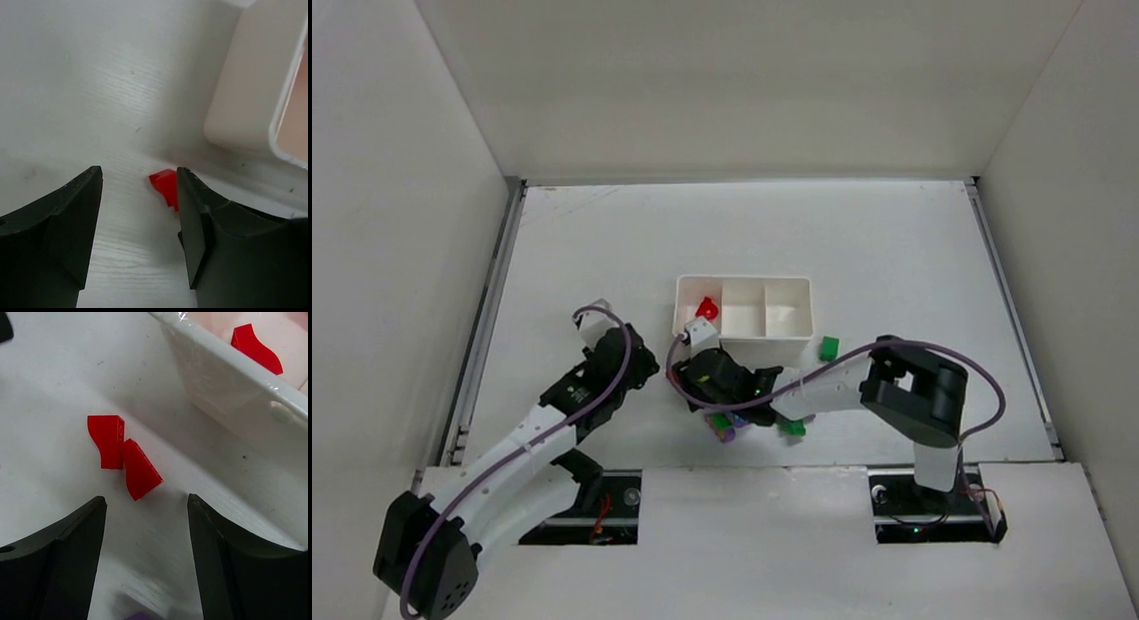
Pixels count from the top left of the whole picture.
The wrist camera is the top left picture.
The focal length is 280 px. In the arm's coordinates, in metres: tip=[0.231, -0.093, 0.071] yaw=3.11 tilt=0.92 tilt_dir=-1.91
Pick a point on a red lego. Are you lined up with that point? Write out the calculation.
Red lego: pixel (166, 184)
Going straight down, the gripper lands at: (113, 160)
Error right in the image ≈ 0.038 m
Error up in the image ≈ -0.019 m
Image right, in the arm's axes = (cos(yaw), sin(yaw)) = (cos(3.11), sin(3.11)) = (-1.000, 0.032)
Image up, in the arm's axes = (-sin(yaw), cos(yaw)) = (-0.032, -1.000)
Move = error right × image right + error up × image up = 0.038 × (-1.000, 0.032) + (-0.019) × (-0.032, -1.000) = (-0.037, 0.020) m
Target = tip + move = (0.231, -0.093) + (-0.037, 0.020) = (0.194, -0.073) m
Length of the move = √((-0.037)² + 0.020²) = 0.042 m
Lined up (within 0.02 m)? 0.042 ≥ 0.02, so no
